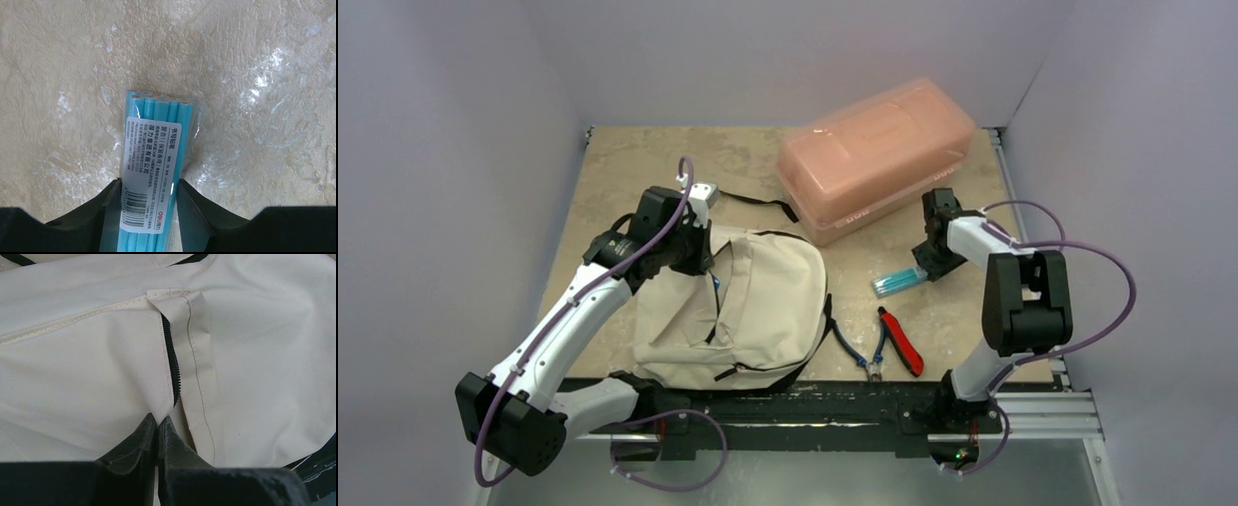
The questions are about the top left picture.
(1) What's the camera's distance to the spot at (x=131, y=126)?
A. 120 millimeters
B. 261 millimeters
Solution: A
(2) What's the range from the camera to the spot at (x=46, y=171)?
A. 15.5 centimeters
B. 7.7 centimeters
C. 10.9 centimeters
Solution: A
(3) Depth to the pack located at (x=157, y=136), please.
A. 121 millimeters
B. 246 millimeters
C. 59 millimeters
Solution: A
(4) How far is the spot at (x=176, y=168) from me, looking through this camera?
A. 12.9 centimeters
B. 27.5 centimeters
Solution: A
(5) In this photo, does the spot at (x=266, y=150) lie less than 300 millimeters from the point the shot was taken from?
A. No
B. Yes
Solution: B
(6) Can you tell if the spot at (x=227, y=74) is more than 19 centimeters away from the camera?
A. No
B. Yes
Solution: A
